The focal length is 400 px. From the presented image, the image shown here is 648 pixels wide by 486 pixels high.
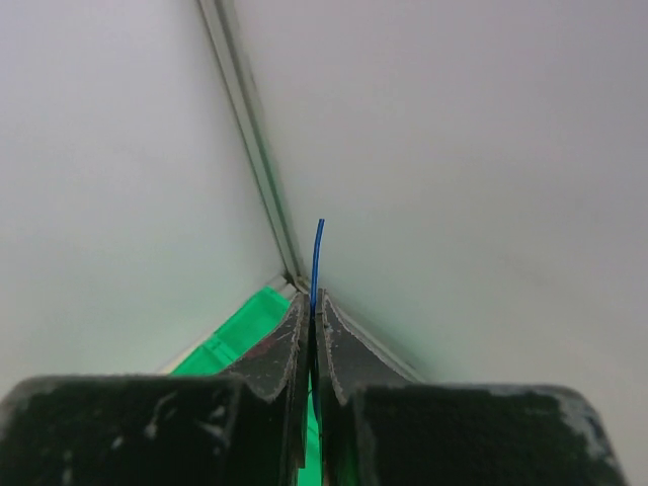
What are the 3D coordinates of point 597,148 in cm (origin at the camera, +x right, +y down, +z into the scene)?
(16.9, -6.0, 24.1)

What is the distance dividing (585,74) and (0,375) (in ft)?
2.191

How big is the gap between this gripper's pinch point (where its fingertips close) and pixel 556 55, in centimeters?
20.9

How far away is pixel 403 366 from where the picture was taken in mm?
649

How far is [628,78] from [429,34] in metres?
0.134

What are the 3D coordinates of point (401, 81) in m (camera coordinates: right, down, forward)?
(0.066, -0.139, 0.334)

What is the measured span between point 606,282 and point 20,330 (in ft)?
2.012

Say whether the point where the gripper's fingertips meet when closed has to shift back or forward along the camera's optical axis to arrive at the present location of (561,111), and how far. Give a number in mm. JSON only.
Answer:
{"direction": "forward", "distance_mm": 96}

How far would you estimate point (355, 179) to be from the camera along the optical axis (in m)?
0.456

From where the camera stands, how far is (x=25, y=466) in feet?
0.096

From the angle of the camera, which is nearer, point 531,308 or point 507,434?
point 507,434

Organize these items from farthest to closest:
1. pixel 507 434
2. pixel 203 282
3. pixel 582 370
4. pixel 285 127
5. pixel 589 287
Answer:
pixel 203 282 → pixel 285 127 → pixel 582 370 → pixel 589 287 → pixel 507 434

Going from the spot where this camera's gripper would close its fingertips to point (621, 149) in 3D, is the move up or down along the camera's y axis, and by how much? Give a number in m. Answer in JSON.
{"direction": "up", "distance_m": 0.078}

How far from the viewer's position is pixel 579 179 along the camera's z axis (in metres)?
0.261

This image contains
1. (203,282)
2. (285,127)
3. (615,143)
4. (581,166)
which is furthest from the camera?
(203,282)

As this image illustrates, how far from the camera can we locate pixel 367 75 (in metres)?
0.359

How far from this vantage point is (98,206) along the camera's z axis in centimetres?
46.9

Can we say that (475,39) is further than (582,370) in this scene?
No

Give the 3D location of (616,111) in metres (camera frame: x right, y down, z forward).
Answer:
(0.167, -0.077, 0.223)

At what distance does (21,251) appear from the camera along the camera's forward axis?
43.6 cm

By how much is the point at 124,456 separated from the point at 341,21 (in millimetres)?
380

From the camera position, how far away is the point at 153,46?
0.423 m

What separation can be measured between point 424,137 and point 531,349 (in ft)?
0.766

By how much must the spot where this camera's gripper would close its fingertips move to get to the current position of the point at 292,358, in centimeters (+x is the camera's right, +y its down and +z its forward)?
(-0.3, 0.4, -6.3)

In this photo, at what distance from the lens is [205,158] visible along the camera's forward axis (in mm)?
537

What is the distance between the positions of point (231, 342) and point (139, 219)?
0.834 feet
